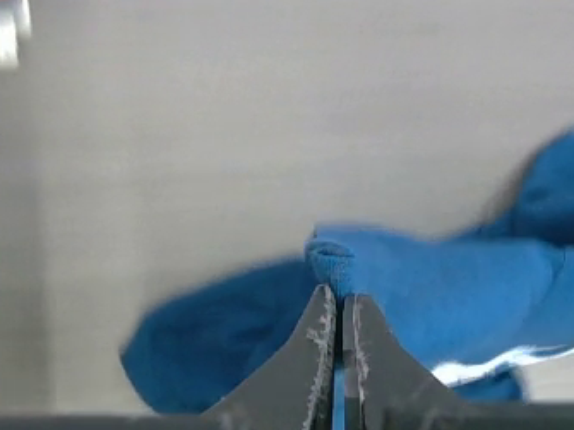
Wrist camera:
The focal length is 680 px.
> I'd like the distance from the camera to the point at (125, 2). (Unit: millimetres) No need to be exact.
Approx. 557 millimeters
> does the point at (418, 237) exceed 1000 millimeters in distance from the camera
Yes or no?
No
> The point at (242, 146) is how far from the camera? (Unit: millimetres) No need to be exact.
Approx. 539 millimeters
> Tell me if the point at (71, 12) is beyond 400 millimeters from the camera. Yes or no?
Yes
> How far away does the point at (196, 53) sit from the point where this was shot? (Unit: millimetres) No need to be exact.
Approx. 555 millimeters
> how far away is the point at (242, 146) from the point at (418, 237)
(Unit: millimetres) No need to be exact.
Approx. 160 millimeters
